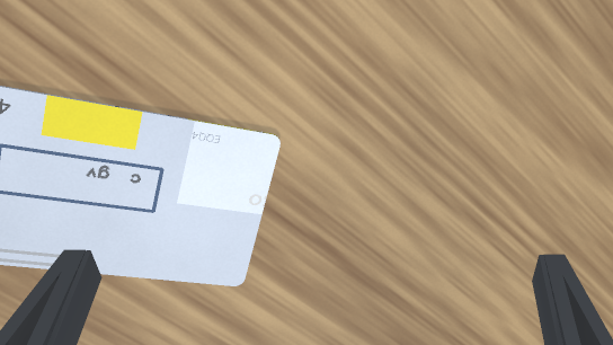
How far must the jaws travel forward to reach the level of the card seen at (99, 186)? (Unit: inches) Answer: 2.3 inches along the approach axis.
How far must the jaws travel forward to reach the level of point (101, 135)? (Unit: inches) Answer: 2.5 inches along the approach axis.
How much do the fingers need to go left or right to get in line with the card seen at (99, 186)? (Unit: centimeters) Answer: 7.0 centimeters left.
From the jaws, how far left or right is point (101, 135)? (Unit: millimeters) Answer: Roughly 67 millimeters left.
